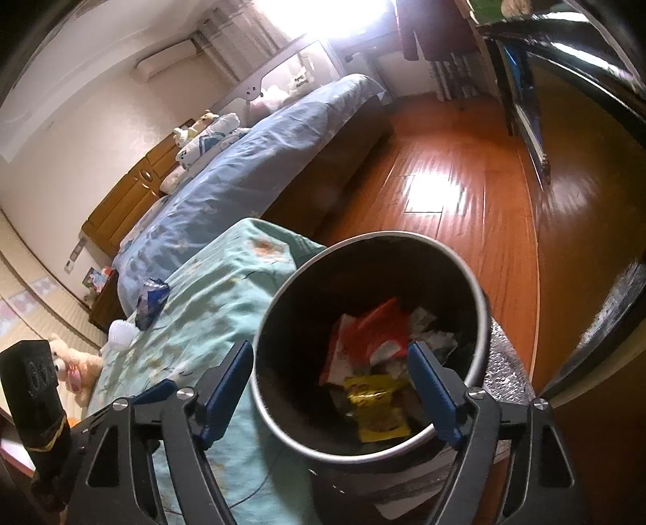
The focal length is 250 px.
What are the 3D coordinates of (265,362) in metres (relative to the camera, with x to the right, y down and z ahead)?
(-0.058, 0.080, 0.220)

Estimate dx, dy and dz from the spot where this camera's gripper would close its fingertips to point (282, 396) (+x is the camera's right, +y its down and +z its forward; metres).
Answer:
(-0.043, 0.072, 0.078)

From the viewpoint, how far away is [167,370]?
252 millimetres

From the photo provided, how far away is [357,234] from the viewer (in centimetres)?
100.6

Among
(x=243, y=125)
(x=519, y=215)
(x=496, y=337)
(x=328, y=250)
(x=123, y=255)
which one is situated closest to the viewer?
(x=328, y=250)

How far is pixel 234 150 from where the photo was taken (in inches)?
32.03

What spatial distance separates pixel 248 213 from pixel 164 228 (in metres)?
0.275

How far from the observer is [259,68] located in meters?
1.485

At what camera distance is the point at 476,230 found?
0.724m

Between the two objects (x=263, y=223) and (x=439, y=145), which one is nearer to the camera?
(x=263, y=223)

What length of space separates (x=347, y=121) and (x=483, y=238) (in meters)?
0.890

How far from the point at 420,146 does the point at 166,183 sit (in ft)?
7.564

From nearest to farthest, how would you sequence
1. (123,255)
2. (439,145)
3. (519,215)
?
(519,215) < (439,145) < (123,255)

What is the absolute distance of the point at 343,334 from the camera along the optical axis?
0.876 feet

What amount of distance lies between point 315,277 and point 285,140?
2.598 feet

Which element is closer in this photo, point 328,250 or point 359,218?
point 328,250

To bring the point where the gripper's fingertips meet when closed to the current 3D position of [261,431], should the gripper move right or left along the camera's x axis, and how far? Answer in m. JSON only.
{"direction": "left", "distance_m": 0.056}

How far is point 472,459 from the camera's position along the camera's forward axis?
1.75 inches

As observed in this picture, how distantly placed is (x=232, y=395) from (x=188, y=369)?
187 mm

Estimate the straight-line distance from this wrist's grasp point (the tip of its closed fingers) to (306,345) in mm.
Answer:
149

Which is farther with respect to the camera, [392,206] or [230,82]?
[230,82]

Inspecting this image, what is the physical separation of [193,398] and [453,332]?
0.225m

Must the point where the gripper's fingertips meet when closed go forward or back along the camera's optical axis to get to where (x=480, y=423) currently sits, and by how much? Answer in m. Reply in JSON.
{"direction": "back", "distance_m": 0.073}

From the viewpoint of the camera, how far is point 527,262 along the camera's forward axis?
0.556m

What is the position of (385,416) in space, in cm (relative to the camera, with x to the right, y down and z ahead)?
(5.1, 12.4, 19.4)

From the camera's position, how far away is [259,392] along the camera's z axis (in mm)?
188

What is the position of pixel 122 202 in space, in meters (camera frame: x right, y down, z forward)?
(-2.032, -0.737, 1.753)
